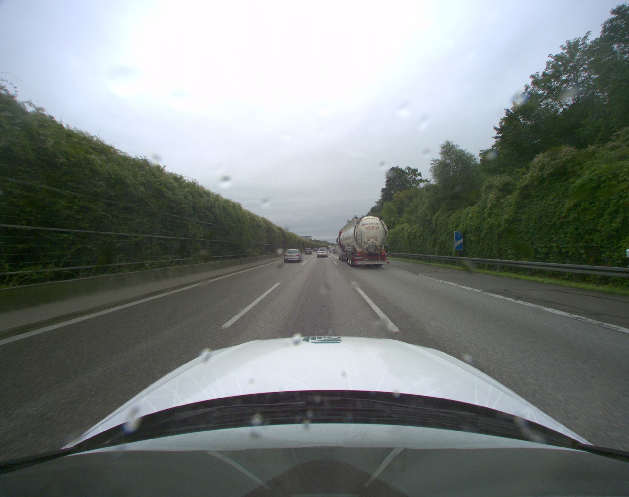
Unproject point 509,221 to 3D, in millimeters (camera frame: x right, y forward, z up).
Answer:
(11293, 13924, 1471)

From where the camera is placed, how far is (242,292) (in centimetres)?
836

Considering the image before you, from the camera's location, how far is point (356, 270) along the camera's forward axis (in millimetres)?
15864

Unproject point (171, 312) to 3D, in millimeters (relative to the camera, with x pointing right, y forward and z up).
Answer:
(-3583, 5740, -1578)

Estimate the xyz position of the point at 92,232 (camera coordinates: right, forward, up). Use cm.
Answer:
(-657, 683, 41)

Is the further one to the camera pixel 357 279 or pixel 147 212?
pixel 357 279

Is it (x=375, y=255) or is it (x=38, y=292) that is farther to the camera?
(x=375, y=255)

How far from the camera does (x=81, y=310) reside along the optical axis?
18.6ft

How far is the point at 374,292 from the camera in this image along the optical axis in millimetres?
7947

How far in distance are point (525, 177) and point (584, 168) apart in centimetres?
272

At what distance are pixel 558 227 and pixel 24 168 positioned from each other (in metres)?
19.0

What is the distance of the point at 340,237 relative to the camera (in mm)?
28950

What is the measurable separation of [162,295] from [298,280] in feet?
17.3

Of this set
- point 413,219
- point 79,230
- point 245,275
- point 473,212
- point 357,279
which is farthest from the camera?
point 413,219

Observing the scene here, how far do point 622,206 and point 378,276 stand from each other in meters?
9.41

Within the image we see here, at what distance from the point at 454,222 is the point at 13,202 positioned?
2329 centimetres

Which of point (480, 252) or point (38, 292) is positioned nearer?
point (38, 292)

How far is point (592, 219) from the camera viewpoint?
9.77 meters

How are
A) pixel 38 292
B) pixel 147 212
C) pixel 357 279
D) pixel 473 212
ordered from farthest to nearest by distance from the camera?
pixel 473 212, pixel 357 279, pixel 147 212, pixel 38 292

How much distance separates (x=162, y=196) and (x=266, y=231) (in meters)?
19.3

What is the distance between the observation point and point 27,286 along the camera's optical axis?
4.84 metres

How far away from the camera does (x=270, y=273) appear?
47.7 feet

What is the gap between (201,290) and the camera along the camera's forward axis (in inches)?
346
